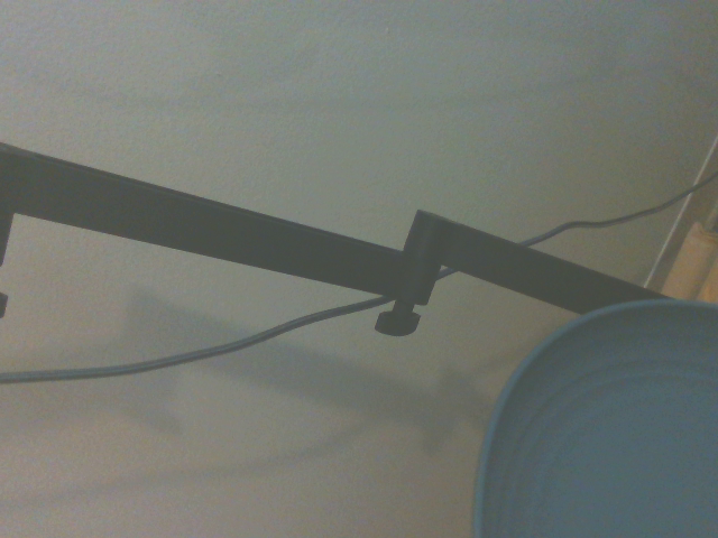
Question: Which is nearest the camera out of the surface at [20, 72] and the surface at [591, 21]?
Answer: surface at [20, 72]

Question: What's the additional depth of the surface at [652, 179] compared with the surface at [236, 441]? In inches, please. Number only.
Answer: 10.9

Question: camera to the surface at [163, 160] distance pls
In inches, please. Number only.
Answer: 17.2

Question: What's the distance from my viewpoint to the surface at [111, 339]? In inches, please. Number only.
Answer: 18.1

